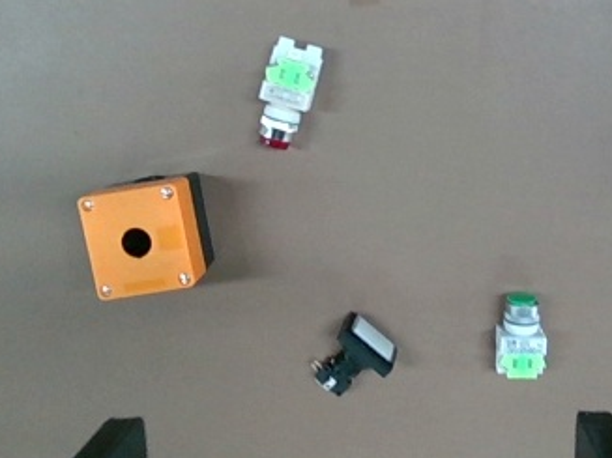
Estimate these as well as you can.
### How far off is the orange box at [146, 236] from the hand's fingertips, in cm?
Approximately 41.0 cm

### The red button at [291, 88]: how do the jaws need to move on all three axes to get there, in cm?
Left by 8.1 cm, up by 7.7 cm and forward by 38.8 cm

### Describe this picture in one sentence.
An orange and black box with a hole in its face lies on a plain brownish-grey surface with a red-tipped button, a green-tipped button and a small black part with a light rectangular face, while two dark gripper tips show at the bottom corners.

### if the hand moves 30 cm straight ahead, does it still fall short of the green-tipped switch at [519, 339]
(yes/no)
Yes

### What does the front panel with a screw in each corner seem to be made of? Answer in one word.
Plastic

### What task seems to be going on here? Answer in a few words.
Picking up or assembling electrical parts

